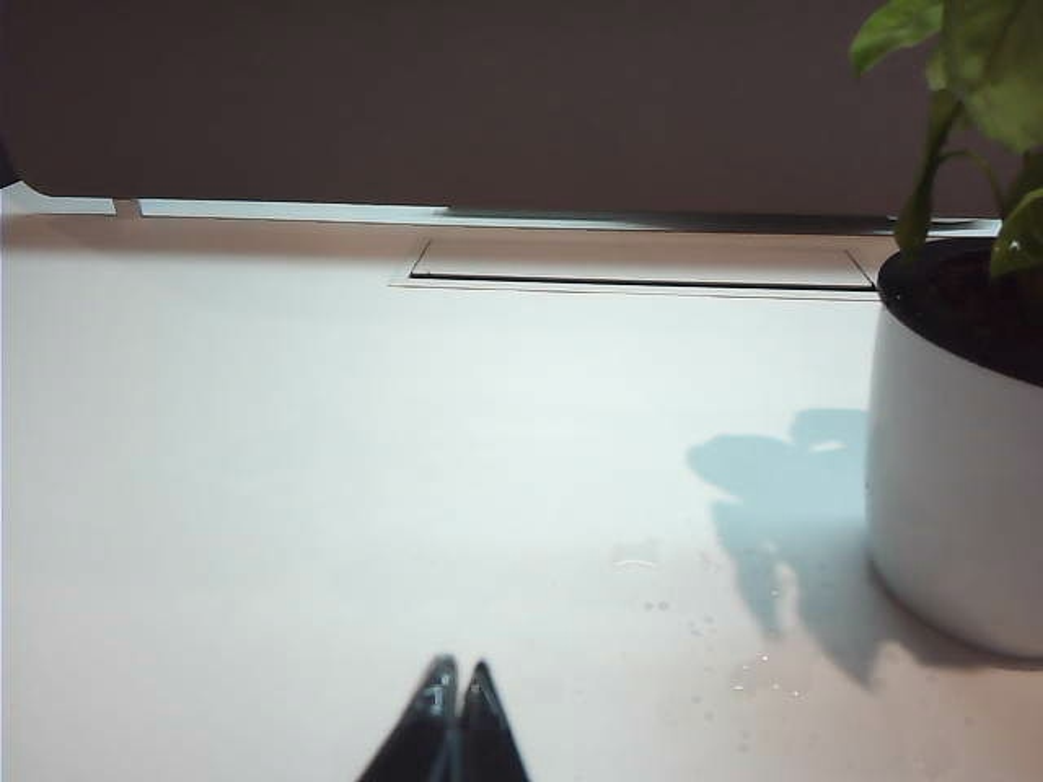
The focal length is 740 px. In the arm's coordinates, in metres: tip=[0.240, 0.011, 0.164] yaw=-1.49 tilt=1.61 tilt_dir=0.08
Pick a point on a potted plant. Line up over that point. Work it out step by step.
Potted plant: pixel (954, 468)
Where the gripper would land: below the picture
Error right in the picture ~ 0.145 m
Error up in the picture ~ 0.142 m
Picture right, in the arm's axes = (cos(yaw), sin(yaw)) = (cos(-1.49), sin(-1.49)) = (0.081, -0.997)
Picture up, in the arm's axes = (-sin(yaw), cos(yaw)) = (0.997, 0.081)
Move = error right * picture right + error up * picture up = 0.145 * (0.081, -0.997) + 0.142 * (0.997, 0.081) = (0.153, -0.133) m
Target = tip + move = (0.240, 0.011) + (0.153, -0.133) = (0.393, -0.122) m
Distance to move = sqrt(0.153**2 + (-0.133)**2) = 0.203 m
Lined up before the move (within 0.02 m)? 0.203 >= 0.02, so no
